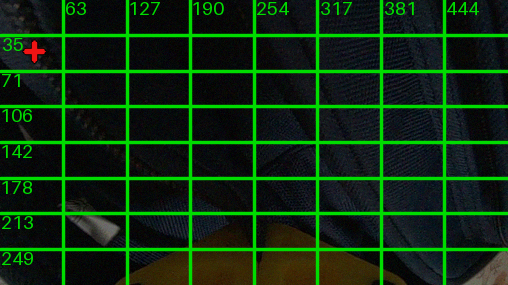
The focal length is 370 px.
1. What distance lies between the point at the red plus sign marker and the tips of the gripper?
About 6.7 cm
